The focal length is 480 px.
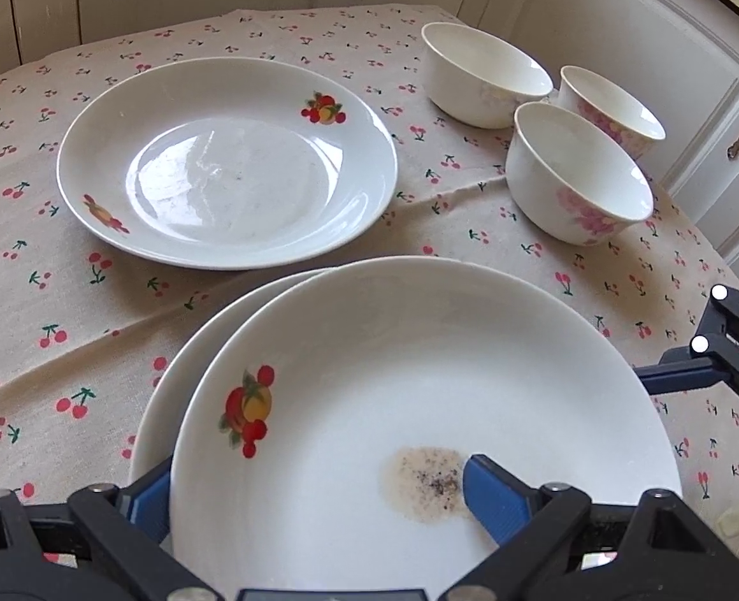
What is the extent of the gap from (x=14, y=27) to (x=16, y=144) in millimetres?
362

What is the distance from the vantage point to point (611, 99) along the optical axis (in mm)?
400

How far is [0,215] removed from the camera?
0.669 feet

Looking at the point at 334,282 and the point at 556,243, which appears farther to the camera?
the point at 556,243

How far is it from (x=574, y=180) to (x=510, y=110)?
69mm

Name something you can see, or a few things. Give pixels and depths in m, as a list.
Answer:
- white fruit-print plate (433, 379): 0.173 m
- small table (18, 276): 0.188 m

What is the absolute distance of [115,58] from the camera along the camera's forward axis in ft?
1.014

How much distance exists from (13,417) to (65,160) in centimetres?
12.9

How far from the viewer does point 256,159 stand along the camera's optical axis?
269 millimetres

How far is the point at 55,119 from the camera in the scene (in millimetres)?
254

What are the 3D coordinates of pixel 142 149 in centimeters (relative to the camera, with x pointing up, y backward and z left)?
(9.4, -25.1, 13.3)

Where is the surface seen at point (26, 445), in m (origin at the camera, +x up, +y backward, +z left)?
(-0.056, -0.148, 0.138)

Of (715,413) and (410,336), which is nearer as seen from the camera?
(410,336)

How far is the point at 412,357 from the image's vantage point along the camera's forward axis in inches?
6.86

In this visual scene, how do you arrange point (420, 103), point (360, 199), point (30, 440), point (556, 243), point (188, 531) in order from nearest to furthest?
1. point (188, 531)
2. point (30, 440)
3. point (360, 199)
4. point (556, 243)
5. point (420, 103)

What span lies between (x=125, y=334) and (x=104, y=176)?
3.83 inches

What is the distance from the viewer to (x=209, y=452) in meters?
0.129

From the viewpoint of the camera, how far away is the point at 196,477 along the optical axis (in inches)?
4.77
